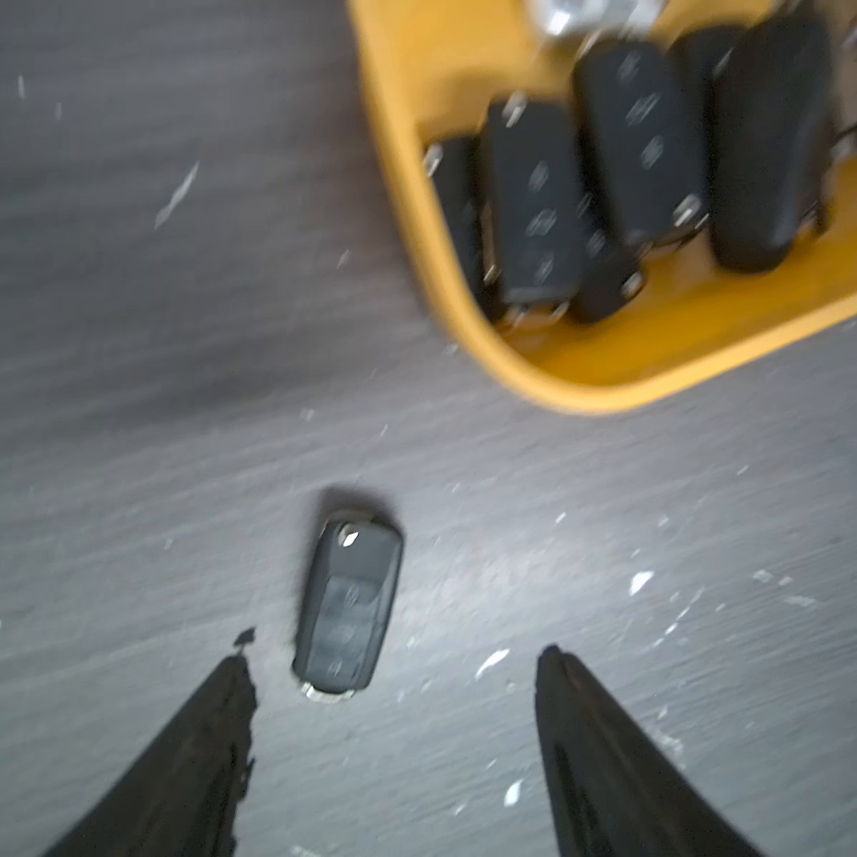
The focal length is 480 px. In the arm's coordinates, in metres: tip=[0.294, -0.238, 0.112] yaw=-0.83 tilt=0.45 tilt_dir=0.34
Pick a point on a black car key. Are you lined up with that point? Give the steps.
Black car key: pixel (351, 584)
Where the gripper would land: (348, 551)
Error right in the picture ≈ 0.001 m
Error up in the picture ≈ -0.011 m
Picture right, in the arm's axes = (cos(yaw), sin(yaw)) = (cos(-0.83), sin(-0.83)) = (0.675, -0.738)
Picture up, in the arm's axes = (-sin(yaw), cos(yaw)) = (0.738, 0.675)
Move = error right × picture right + error up × picture up = 0.001 × (0.675, -0.738) + (-0.011) × (0.738, 0.675) = (-0.007, -0.008) m
Goal = tip + move = (0.294, -0.238) + (-0.007, -0.008) = (0.287, -0.246) m
Length of the move = √((-0.007)² + (-0.008)²) = 0.011 m
Lined up (within 0.02 m)? 0.011 < 0.02, so yes
